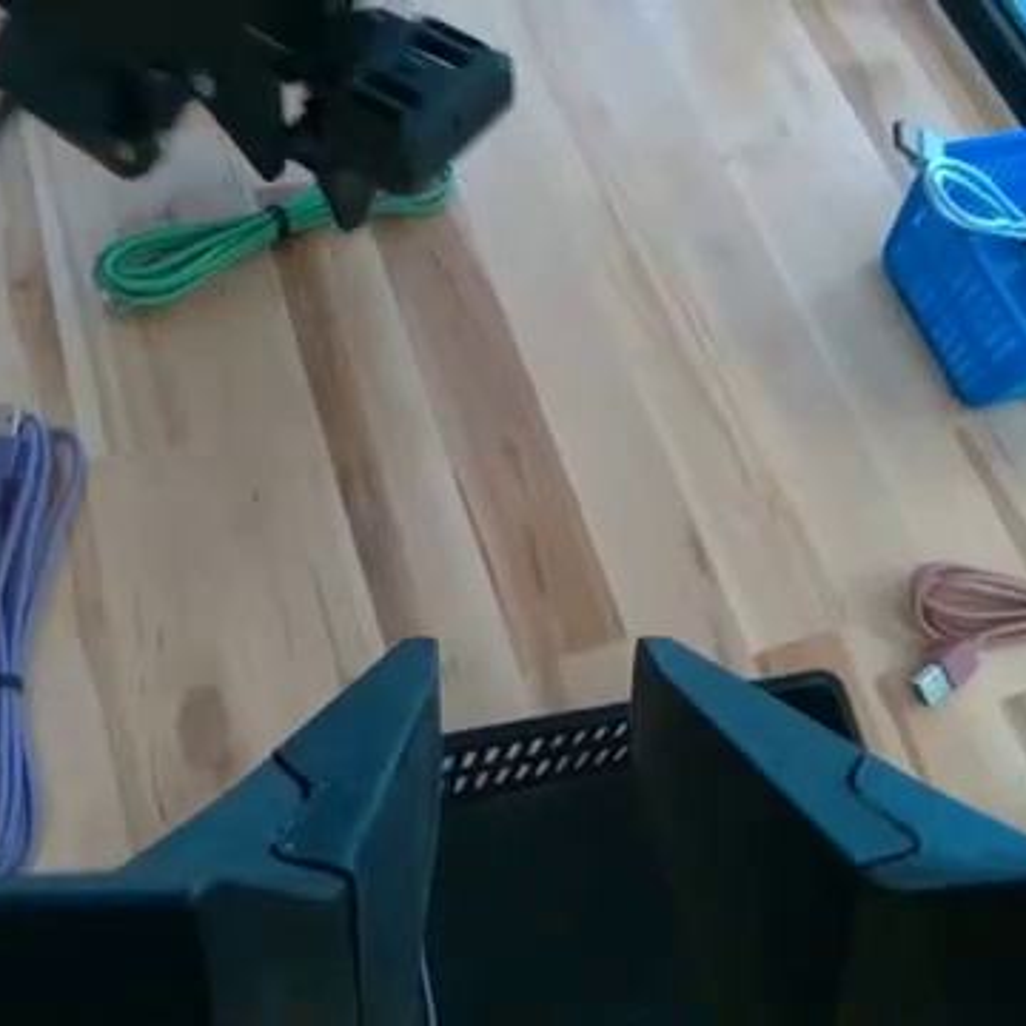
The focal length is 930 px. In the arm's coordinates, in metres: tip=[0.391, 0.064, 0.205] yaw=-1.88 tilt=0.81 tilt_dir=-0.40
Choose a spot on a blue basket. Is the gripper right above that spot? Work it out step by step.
Blue basket: pixel (1024, 332)
Where the gripper would land: (431, 854)
Error right in the picture: about 0.229 m
Error up in the picture: about 0.193 m
Picture right, in the arm's axes = (cos(yaw), sin(yaw)) = (cos(-1.88), sin(-1.88)) = (-0.304, -0.953)
Picture up, in the arm's axes = (-sin(yaw), cos(yaw)) = (0.953, -0.304)
Move = error right * picture right + error up * picture up = 0.229 * (-0.304, -0.953) + 0.193 * (0.953, -0.304) = (0.114, -0.277) m
Target = tip + move = (0.391, 0.064) + (0.114, -0.277) = (0.505, -0.213) m
Distance to move = sqrt(0.114^2 + (-0.277)^2) = 0.300 m
Lined up (within 0.02 m)? 0.300 >= 0.02, so no
